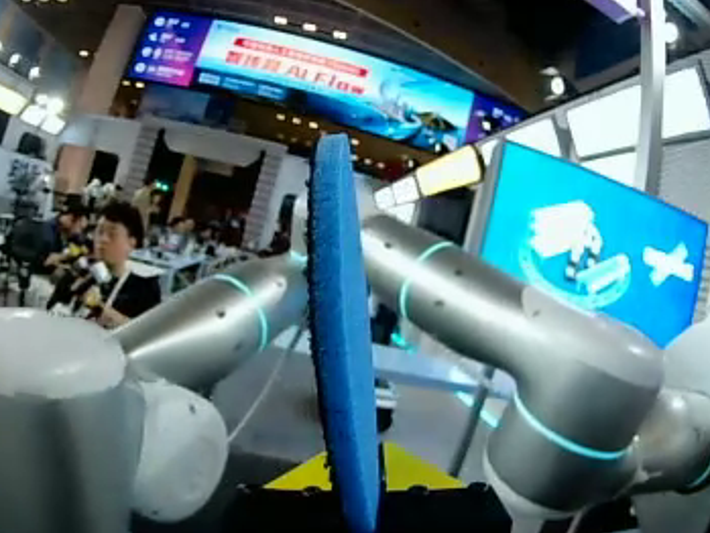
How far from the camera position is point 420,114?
6518 millimetres

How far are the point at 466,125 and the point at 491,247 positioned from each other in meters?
5.654

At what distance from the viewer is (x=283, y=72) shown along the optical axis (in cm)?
635.3

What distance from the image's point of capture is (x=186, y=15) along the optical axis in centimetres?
609.5

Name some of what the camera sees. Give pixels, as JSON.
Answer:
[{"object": "insole", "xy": [340, 373]}]

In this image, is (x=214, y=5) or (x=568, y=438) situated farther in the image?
(x=214, y=5)

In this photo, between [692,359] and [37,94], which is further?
[37,94]

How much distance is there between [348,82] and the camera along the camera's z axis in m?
6.418

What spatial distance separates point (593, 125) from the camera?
10.509 feet

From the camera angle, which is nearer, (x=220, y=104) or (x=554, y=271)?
(x=554, y=271)

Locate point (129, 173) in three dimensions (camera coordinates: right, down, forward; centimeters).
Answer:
(-381.8, -157.8, 646.0)

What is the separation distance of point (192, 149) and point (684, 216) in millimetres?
6871

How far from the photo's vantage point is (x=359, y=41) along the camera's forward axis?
20.234ft

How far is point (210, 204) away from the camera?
22.259 ft

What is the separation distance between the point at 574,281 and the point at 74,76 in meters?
8.114

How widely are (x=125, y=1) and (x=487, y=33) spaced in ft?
20.067

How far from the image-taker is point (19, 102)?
5362mm

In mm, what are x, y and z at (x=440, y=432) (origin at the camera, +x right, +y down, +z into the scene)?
(700, 1368, 3325)
